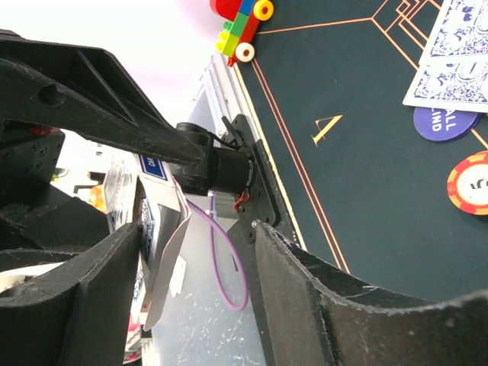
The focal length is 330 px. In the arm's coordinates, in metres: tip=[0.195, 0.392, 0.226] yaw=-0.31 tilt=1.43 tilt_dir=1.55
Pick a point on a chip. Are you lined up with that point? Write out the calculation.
Chip: at (483, 178)
Spot straight below the gripper: (458, 279)
Error right in the image: about 0.043 m
Error up in the image: about 0.057 m
Image right, in the arm's axes = (cos(yaw), sin(yaw)) = (cos(-0.31), sin(-0.31)) = (0.952, -0.305)
Image up, in the arm's axes = (-sin(yaw), cos(yaw)) = (0.305, 0.952)
Move = error right * image right + error up * image up = 0.043 * (0.952, -0.305) + 0.057 * (0.305, 0.952) = (0.058, 0.041) m
Goal = tip + move = (0.195, 0.392) + (0.058, 0.041) = (0.253, 0.433) m
Length of the move = sqrt(0.058^2 + 0.041^2) = 0.071 m
Lined up (within 0.02 m)? 0.071 >= 0.02, so no
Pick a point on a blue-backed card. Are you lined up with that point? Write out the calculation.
Blue-backed card: at (472, 85)
Spot straight below the gripper: (458, 279)
Error right in the image: about 0.056 m
Error up in the image: about 0.126 m
Image right, in the arm's axes = (cos(yaw), sin(yaw)) = (cos(-0.31), sin(-0.31)) = (0.952, -0.305)
Image up, in the arm's axes = (-sin(yaw), cos(yaw)) = (0.305, 0.952)
Move = error right * image right + error up * image up = 0.056 * (0.952, -0.305) + 0.126 * (0.305, 0.952) = (0.092, 0.103) m
Goal = tip + move = (0.195, 0.392) + (0.092, 0.103) = (0.287, 0.495) m
Length of the move = sqrt(0.092^2 + 0.103^2) = 0.138 m
Lined up (within 0.02 m)? 0.138 >= 0.02, so no
